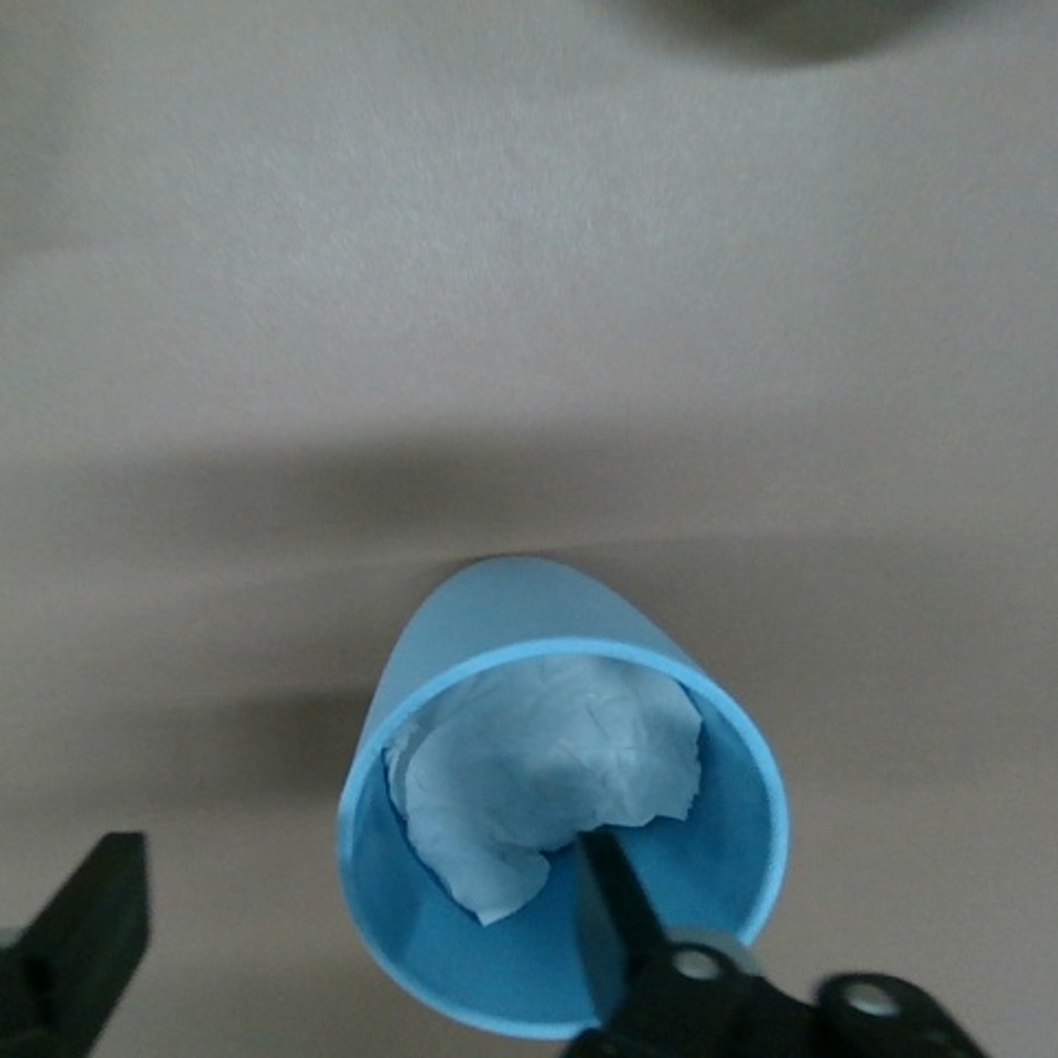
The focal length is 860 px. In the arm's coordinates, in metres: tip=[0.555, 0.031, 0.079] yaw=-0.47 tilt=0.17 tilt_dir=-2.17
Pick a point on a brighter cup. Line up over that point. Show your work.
Brighter cup: at (508, 979)
Going straight down, the gripper lands at: (361, 861)
Offset right in the picture ≈ 0.028 m
Offset up in the picture ≈ -0.027 m
Picture right, in the arm's axes = (cos(yaw), sin(yaw)) = (cos(-0.47), sin(-0.47)) = (0.892, -0.453)
Picture up, in the arm's axes = (-sin(yaw), cos(yaw)) = (0.453, 0.892)
Move = offset right × picture right + offset up × picture up = 0.028 × (0.892, -0.453) + (-0.027) × (0.453, 0.892) = (0.013, -0.037) m
Goal = tip + move = (0.555, 0.031) + (0.013, -0.037) = (0.568, -0.006) m
Distance to move = √(0.013² + (-0.037)²) = 0.039 m
Lined up before the move (within 0.02 m)? 0.039 ≥ 0.02, so no
